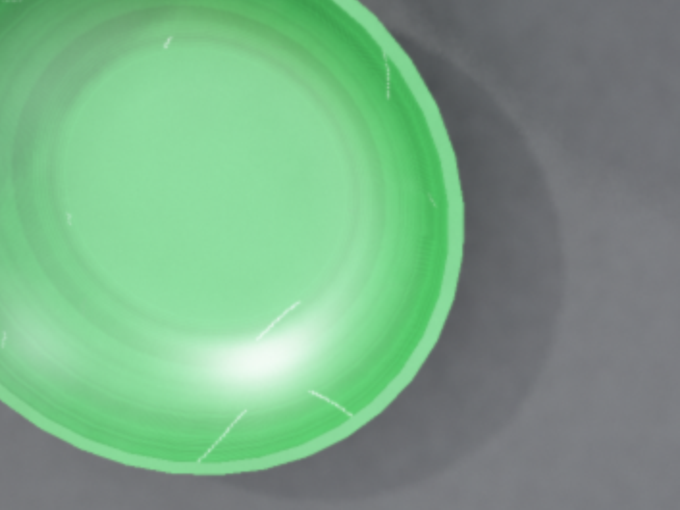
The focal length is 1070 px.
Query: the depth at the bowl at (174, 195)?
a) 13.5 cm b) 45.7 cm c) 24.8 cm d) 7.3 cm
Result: c
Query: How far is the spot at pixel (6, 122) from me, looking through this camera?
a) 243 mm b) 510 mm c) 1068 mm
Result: a
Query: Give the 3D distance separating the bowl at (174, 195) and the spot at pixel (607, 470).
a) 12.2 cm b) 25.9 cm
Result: a
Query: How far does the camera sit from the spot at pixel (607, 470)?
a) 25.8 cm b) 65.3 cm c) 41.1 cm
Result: a
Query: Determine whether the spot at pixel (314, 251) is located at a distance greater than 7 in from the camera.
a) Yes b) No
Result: a
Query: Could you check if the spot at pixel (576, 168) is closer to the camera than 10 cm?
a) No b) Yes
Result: a
